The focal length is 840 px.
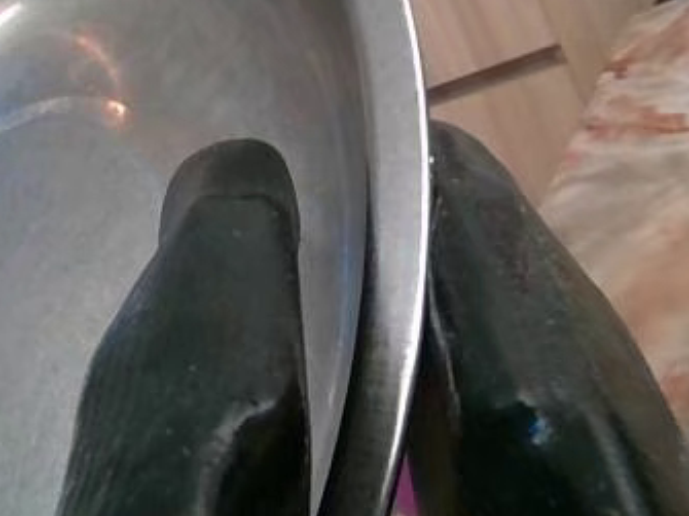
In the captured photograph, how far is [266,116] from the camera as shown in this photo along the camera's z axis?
4.73 inches

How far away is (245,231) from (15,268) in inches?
3.72

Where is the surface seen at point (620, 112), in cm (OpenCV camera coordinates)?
(22.7, -12.0, 69.0)

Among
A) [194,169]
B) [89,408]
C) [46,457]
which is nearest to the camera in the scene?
[89,408]

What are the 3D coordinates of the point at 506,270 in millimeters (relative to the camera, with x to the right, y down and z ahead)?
(13, 1, 68)

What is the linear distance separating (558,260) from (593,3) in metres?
0.936

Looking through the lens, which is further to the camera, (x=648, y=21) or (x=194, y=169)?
(x=648, y=21)

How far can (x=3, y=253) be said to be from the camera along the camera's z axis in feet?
0.508

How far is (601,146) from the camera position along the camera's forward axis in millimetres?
635

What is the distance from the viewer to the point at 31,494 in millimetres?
130

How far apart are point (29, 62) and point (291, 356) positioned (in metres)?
0.127

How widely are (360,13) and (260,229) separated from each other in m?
0.024

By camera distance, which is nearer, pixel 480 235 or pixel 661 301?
pixel 480 235

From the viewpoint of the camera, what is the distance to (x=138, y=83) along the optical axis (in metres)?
0.144

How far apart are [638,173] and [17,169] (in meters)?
0.484

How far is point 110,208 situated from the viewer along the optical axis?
0.460ft

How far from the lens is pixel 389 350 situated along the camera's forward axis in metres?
0.066

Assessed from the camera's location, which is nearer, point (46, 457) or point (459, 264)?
point (459, 264)

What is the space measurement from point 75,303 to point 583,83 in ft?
2.597

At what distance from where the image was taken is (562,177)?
0.622 metres

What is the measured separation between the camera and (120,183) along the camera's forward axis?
0.141 metres

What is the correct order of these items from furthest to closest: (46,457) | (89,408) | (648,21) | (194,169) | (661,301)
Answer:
(648,21), (661,301), (46,457), (194,169), (89,408)

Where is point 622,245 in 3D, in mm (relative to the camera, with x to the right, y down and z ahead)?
(161, -7, 492)
